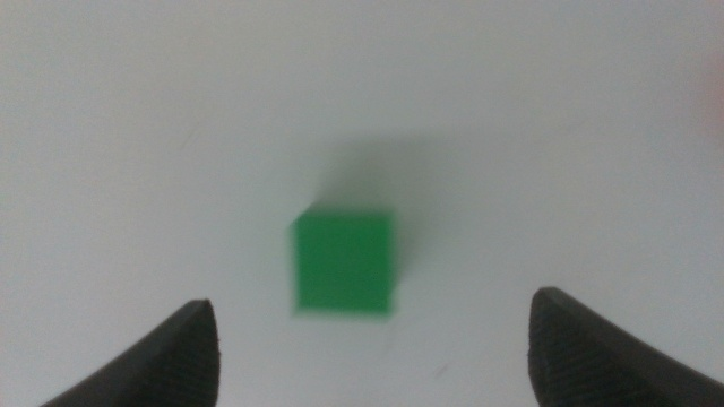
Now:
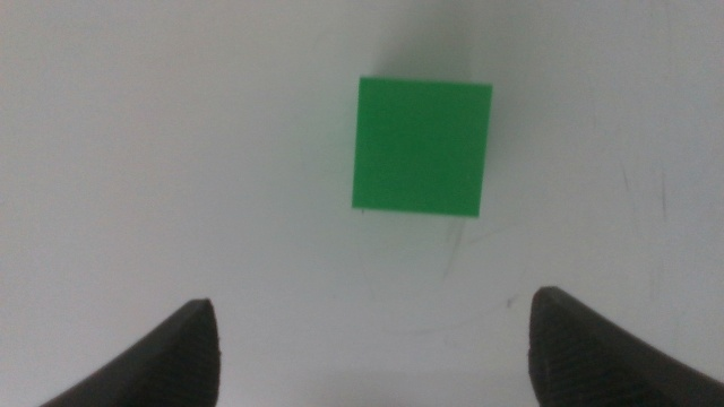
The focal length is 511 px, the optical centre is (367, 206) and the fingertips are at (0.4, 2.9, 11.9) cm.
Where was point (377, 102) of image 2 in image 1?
[312, 233]
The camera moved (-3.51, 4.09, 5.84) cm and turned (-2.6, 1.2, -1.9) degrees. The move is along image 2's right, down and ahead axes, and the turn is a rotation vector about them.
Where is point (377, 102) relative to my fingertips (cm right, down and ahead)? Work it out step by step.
Same point in image 1: (312, 233)
Lens distortion: small
With the camera's turn undone = (312, 233) rotated by (2.6, -1.2, 1.9) degrees = (301, 208)
Parallax in y = 208 - 102 = 106 px
Pixels from centre = 208 - 206 = 2 px
Depth = (focal length * move down - pixels from centre * move ahead) / parallax = (511 * 4.09 - 2 * 5.84) / 106 = (2089.99 - 11.68) / 106 = 2078.31 / 106 = 19.6 cm
Right of the camera = (x - centre x) * depth / focal length = (377 - 367) * 19.6 / 511 = 0.4 cm
Down from the camera = (y - centre y) * depth / focal length = (102 - 206) * 19.6 / 511 = -4.0 cm
From the fingertips = (right, down, depth) - fingertips = (0.4, -4.0, 19.6) - (0.4, 2.9, 11.9) = (0.0, -6.9, 7.7) cm
Between the fingers? no
